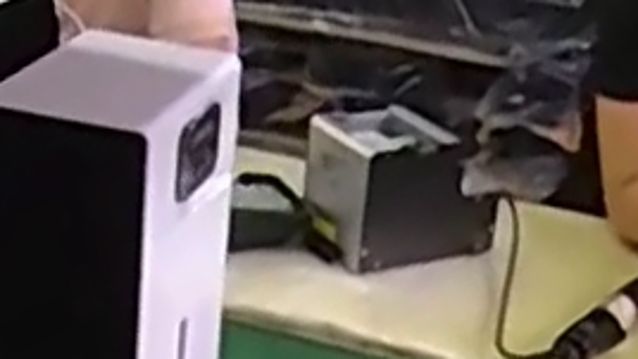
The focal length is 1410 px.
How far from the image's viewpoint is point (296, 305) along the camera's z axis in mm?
1494

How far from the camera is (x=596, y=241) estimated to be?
5.768ft

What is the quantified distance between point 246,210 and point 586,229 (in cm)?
46.4

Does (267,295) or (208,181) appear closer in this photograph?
(208,181)

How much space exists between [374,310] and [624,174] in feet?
1.34

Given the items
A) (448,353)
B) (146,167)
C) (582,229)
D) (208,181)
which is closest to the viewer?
(146,167)

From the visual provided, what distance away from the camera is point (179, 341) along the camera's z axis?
116.6 centimetres

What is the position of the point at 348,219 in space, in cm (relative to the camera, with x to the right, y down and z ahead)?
(3.3, 4.6, 159.8)

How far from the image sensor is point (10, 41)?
1304 millimetres

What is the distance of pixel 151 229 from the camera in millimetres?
1044

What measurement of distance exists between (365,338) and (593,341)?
0.762 ft

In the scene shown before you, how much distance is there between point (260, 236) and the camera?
161.1 cm

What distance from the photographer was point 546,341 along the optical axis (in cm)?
144.3

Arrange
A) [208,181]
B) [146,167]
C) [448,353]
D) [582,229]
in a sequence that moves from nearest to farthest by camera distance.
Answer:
[146,167] < [208,181] < [448,353] < [582,229]

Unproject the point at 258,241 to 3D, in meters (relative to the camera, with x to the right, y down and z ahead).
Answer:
(-0.069, 0.071, 1.607)

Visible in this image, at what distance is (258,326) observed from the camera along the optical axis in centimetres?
146.9

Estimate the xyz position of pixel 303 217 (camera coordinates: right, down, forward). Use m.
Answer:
(-0.018, 0.044, 1.626)

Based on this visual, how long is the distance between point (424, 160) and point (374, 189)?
2.96 inches

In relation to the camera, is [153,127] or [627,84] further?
[627,84]

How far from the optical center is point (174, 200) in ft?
3.48

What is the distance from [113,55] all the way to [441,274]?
0.60 meters

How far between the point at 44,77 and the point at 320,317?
19.70 inches

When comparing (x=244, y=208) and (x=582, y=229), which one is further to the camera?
(x=582, y=229)
